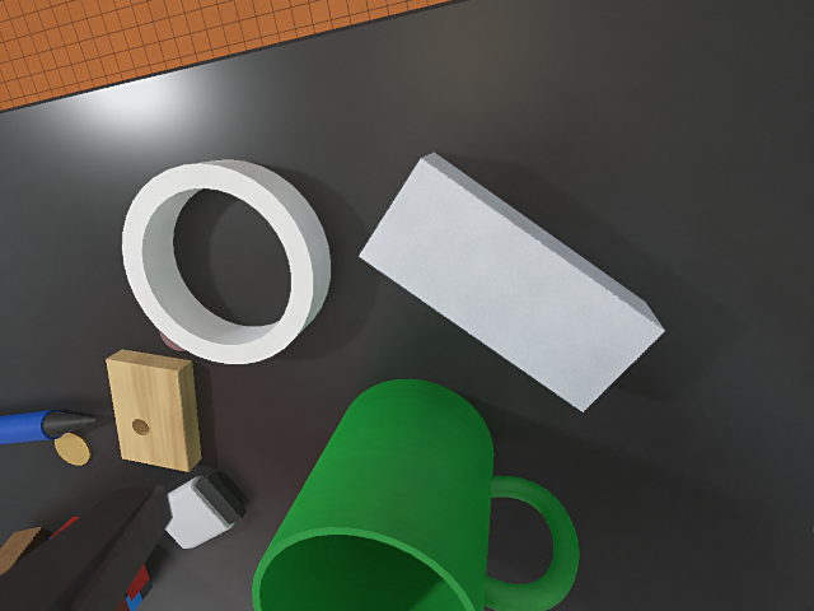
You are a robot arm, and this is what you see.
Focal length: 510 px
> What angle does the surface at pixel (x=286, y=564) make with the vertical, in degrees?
0
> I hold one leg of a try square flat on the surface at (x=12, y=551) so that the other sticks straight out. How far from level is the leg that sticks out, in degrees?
0
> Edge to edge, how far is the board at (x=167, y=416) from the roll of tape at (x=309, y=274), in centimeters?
2.4
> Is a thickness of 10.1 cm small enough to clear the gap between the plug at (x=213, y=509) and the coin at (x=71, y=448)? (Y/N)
N.
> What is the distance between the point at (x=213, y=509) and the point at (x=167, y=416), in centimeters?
6.7
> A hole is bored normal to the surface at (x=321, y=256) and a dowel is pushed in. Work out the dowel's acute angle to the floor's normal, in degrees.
90
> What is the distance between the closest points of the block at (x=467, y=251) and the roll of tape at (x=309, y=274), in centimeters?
2.6
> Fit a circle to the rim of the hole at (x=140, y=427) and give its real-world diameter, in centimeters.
1.1
